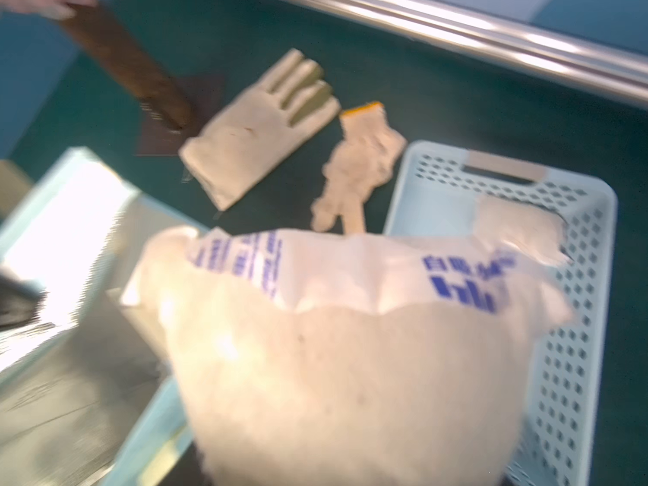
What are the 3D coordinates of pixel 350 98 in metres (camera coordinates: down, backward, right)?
(-0.213, -0.447, 0.041)

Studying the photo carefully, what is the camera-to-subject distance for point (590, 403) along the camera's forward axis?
26.9cm

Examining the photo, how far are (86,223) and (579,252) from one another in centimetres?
43.4

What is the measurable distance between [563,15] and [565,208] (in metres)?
0.221

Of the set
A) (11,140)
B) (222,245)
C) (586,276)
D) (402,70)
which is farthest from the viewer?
(11,140)

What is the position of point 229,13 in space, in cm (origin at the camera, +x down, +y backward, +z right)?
(-39.5, -51.2, -17.4)

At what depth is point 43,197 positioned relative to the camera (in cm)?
15.2

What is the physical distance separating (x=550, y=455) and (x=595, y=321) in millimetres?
131

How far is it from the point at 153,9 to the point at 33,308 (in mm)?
617

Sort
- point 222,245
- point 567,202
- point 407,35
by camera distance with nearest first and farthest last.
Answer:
point 222,245 < point 567,202 < point 407,35

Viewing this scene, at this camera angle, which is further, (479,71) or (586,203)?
(479,71)

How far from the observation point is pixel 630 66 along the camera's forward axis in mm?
329

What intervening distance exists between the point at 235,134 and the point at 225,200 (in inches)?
4.01

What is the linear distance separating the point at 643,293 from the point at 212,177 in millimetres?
578

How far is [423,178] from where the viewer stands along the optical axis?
38.7 cm

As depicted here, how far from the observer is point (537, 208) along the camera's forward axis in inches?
14.12

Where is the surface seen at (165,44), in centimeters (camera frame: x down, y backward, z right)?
(-34.5, -52.0, -29.5)

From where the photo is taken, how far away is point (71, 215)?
0.160 metres

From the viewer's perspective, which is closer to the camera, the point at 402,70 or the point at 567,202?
the point at 567,202

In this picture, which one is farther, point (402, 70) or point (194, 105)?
point (194, 105)

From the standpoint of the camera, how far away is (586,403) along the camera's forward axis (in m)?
0.269

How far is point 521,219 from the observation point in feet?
1.178

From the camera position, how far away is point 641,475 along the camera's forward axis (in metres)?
0.320
